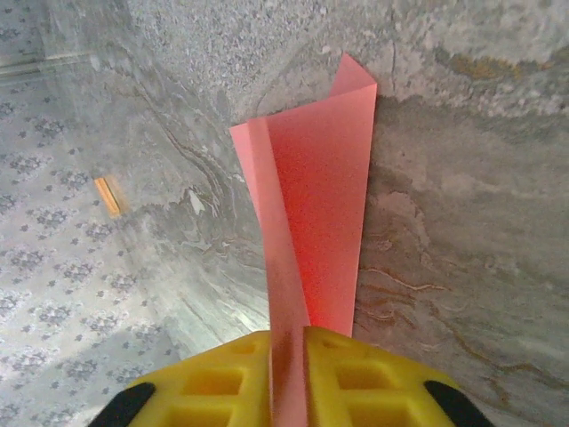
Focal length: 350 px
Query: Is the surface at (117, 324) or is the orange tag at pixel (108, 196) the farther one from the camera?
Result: the surface at (117, 324)
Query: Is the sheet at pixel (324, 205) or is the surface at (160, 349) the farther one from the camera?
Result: the surface at (160, 349)
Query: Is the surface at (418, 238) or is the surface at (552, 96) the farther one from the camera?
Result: the surface at (418, 238)
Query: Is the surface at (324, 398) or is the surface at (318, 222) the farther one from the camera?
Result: the surface at (318, 222)
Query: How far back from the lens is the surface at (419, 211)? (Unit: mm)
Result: 92 millimetres
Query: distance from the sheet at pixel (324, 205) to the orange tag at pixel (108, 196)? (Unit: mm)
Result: 526 millimetres
